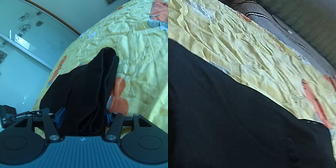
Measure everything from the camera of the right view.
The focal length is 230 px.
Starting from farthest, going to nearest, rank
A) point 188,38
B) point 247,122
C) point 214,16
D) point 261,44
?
1. point 261,44
2. point 214,16
3. point 188,38
4. point 247,122

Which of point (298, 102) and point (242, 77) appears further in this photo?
point (298, 102)

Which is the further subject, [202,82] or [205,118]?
[202,82]

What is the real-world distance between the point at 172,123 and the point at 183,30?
0.746 feet

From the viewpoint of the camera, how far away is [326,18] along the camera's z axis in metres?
1.61

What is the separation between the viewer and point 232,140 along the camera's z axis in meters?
0.18

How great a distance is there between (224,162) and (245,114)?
7.1cm

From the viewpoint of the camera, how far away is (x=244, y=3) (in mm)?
1182

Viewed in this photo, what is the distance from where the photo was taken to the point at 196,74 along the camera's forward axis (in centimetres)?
19.8

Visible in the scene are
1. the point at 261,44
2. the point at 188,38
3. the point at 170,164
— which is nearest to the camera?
the point at 170,164

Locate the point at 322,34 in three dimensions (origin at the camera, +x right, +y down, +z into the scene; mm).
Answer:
(567, -399, 1696)

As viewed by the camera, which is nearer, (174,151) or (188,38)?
(174,151)

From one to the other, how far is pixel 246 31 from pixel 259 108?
368 mm

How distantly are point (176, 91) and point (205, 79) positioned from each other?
4.7 cm

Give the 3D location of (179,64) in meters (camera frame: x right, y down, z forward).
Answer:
(-0.062, -0.018, 0.189)

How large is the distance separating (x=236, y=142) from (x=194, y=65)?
8.2 centimetres

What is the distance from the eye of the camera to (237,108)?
0.707 ft

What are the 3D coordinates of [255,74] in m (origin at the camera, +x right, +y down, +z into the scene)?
(0.007, -0.017, 0.395)

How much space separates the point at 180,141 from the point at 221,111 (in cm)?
6.1

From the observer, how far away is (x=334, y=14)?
160.3 cm

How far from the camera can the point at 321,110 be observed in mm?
581

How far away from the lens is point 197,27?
37.4 centimetres

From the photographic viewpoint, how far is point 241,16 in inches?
26.19
